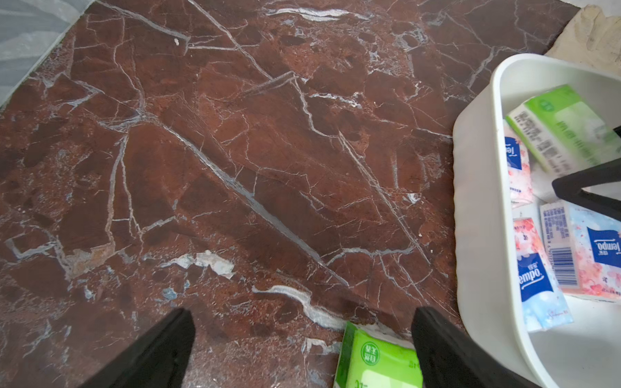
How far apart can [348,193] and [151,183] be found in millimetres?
171

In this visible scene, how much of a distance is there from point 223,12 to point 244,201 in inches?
8.16

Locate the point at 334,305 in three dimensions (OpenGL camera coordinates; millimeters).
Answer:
(19, -83, -187)

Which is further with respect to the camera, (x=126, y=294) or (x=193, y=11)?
(x=193, y=11)

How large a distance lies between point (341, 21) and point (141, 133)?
0.25m

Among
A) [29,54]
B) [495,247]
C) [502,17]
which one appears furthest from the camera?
[502,17]

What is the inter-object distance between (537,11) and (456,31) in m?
0.14

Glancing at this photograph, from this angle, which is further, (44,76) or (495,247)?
(44,76)

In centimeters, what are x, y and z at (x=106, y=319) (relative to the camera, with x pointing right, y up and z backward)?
(-14.5, -8.4, -16.1)

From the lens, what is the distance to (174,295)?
171mm

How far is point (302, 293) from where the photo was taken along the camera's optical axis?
7.30 inches

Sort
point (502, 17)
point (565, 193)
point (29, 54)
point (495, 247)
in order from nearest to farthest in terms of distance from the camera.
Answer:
1. point (495, 247)
2. point (565, 193)
3. point (29, 54)
4. point (502, 17)

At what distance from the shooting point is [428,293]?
0.20m

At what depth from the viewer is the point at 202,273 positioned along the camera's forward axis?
178mm

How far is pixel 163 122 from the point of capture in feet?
0.68

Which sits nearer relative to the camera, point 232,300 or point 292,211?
point 232,300

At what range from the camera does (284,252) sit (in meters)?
0.19

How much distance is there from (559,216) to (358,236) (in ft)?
0.59

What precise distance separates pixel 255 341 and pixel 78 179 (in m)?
0.19

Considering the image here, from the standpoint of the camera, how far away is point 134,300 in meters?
0.17

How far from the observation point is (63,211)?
175 mm

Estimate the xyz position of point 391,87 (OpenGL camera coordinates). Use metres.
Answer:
(0.089, 0.110, -0.256)

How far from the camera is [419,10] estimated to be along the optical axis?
29.7 cm
